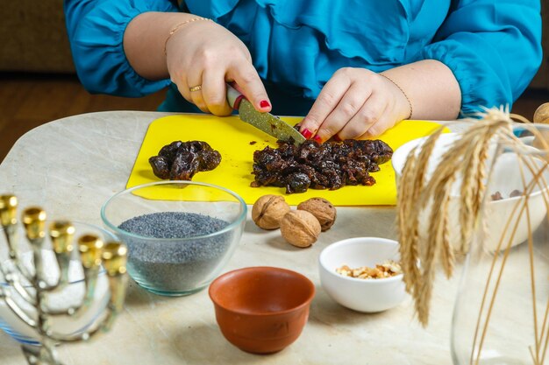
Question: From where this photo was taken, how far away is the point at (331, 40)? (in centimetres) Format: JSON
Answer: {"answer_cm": 180.9}

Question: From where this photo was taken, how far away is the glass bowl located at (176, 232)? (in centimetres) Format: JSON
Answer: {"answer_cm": 124.1}

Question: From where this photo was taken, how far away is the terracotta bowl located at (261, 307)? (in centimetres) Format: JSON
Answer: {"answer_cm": 115.8}

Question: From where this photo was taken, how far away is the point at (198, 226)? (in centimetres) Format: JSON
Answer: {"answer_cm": 125.7}

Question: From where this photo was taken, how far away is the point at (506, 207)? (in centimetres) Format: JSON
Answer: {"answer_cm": 102.1}

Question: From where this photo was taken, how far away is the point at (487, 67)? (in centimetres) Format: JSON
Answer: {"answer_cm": 180.5}

